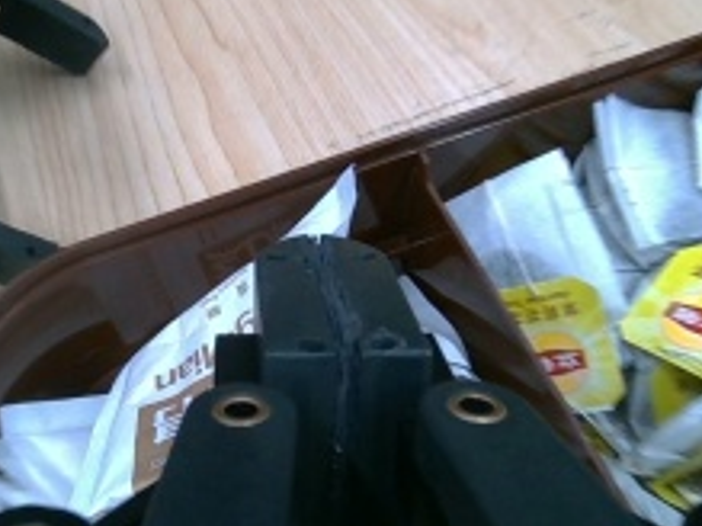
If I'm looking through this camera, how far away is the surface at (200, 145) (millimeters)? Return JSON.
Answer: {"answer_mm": 250}
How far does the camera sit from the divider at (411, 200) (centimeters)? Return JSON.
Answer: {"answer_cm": 18.7}
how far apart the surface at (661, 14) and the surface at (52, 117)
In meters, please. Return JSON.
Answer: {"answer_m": 0.240}
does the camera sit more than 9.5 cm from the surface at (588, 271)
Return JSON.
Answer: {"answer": true}
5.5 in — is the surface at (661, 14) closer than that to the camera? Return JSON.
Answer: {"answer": false}
